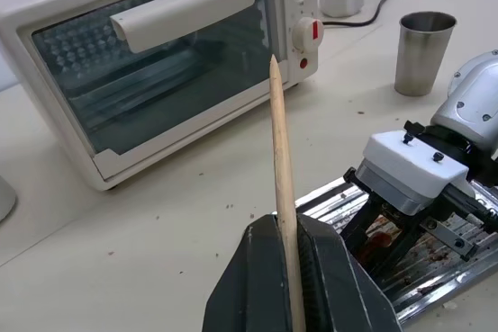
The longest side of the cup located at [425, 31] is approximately 3.9 inches.
